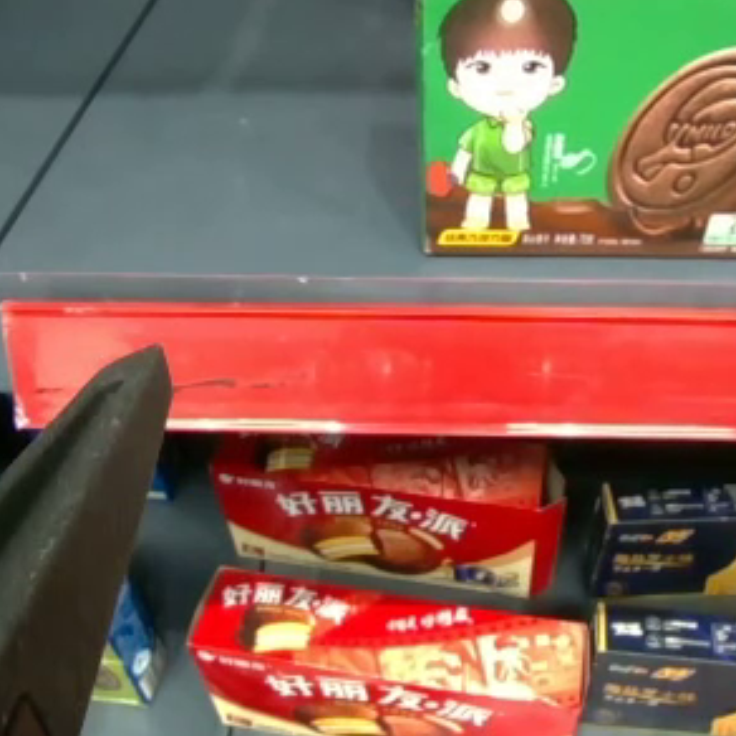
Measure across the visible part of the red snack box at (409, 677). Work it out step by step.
True size ≈ 23.1 cm
Edges: (189, 642), (580, 704)
Apparent size = sqrt((580 - 189)^2 + (704 - 642)^2) = 396 px
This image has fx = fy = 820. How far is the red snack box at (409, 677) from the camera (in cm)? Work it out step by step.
Depth = focal length * true size / apparent size = 820 * 23.1 / 396 = 47.8 cm
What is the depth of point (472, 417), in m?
0.268
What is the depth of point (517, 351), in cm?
25.3
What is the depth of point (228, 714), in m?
0.538
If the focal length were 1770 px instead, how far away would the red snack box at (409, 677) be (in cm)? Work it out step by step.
Depth = focal length * true size / apparent size = 1770 * 23.1 / 396 = 103.2 cm
